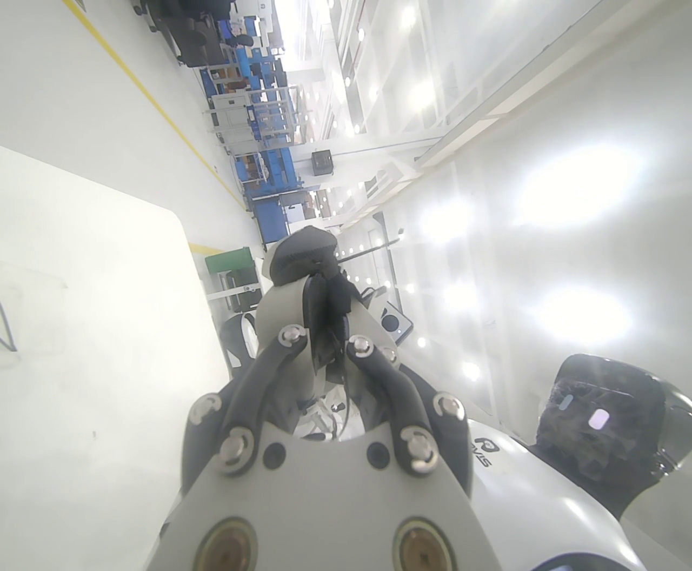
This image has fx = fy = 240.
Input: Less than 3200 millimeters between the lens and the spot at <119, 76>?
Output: Yes.
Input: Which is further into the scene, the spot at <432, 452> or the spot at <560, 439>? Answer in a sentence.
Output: My answer is the spot at <560, 439>.
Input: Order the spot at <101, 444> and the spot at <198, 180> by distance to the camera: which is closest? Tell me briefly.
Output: The spot at <101, 444>, by the look of it.
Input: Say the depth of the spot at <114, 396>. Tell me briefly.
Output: About 376 millimeters from the camera.
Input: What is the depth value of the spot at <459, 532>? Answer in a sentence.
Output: It's roughly 51 millimeters from the lens.
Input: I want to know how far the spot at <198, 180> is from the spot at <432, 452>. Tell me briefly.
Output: Roughly 3754 millimeters.
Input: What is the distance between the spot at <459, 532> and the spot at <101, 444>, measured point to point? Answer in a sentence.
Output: I'd say 482 millimeters.
